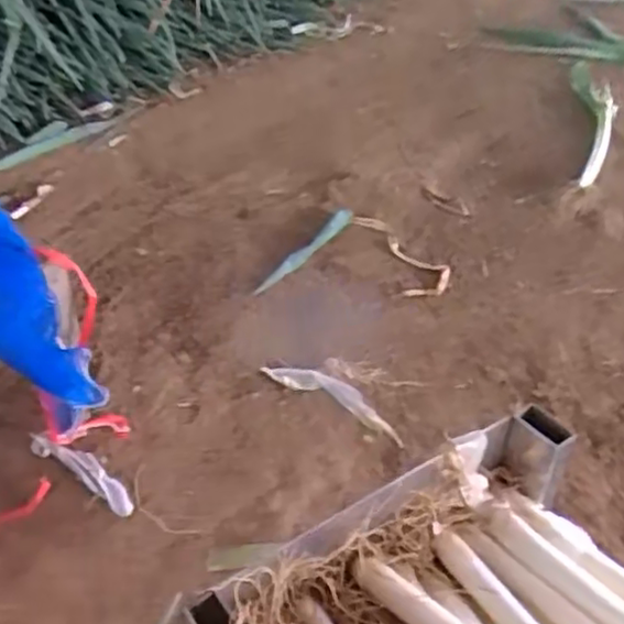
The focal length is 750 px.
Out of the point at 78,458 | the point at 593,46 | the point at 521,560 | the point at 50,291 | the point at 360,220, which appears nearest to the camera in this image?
the point at 521,560

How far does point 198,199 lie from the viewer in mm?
1357

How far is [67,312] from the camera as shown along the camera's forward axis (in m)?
0.88

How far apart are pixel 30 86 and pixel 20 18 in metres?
0.17

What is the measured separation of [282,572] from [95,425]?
57.4cm

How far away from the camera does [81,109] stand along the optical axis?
1.61 metres

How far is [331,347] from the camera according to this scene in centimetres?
107.7

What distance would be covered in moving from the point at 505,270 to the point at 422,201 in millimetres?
203

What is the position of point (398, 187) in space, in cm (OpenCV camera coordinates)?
(15.6, -22.3, 136.2)

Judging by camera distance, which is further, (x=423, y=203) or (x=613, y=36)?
(x=613, y=36)

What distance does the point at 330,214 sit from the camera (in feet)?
4.38

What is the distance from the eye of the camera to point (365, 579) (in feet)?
1.58

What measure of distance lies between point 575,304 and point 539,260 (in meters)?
0.11

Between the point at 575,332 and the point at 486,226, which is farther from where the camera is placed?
the point at 486,226

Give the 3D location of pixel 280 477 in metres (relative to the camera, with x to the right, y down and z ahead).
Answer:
(-0.039, 0.202, 0.903)

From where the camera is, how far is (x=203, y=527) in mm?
845

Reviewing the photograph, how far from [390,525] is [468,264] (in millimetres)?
805

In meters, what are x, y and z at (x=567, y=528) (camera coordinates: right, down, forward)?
(0.183, 0.156, 0.532)

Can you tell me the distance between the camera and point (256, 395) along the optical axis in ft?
3.36

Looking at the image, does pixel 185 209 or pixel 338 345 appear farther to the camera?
pixel 185 209

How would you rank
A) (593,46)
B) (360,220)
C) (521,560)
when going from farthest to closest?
(593,46), (360,220), (521,560)

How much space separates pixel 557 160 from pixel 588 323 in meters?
0.44

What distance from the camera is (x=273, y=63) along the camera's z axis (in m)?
1.89
